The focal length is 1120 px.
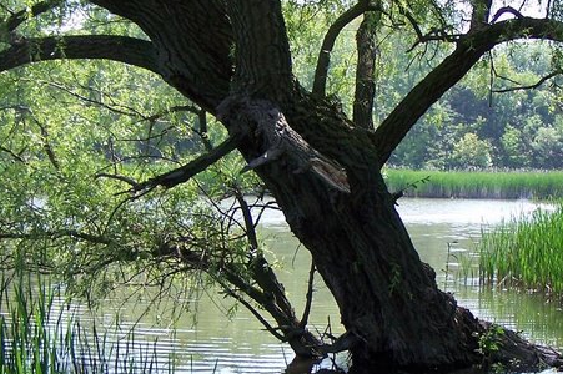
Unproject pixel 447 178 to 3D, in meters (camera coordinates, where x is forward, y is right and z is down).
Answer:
(34.75, 5.17, -0.26)

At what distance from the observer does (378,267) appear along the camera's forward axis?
27.0 feet

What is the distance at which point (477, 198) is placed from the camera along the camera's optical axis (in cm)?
3388

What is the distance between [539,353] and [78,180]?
3.82 m

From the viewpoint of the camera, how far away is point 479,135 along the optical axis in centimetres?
5673

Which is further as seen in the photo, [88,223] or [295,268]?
[295,268]

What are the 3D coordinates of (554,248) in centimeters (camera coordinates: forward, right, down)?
(1337, 330, 74)

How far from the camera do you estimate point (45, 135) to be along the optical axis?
8435 mm

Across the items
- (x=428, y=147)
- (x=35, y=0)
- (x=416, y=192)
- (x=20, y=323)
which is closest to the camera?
(x=20, y=323)

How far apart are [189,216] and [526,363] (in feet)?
9.37

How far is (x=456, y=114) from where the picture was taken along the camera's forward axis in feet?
184

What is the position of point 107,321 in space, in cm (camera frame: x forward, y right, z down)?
(1082, -165, 128)

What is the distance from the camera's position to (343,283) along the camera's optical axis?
333 inches

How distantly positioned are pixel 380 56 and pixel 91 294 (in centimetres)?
317

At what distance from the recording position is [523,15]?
26.2ft

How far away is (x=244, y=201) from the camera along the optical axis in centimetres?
865

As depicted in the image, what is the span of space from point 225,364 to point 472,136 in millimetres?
38639

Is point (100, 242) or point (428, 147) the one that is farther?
point (428, 147)

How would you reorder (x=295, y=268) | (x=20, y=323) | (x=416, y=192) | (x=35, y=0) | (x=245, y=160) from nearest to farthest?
(x=20, y=323)
(x=35, y=0)
(x=245, y=160)
(x=295, y=268)
(x=416, y=192)

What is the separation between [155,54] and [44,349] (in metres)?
4.09

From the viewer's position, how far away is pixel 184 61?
7.78 metres

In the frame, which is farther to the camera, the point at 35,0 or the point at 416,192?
the point at 416,192

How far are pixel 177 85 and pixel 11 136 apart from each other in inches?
52.1
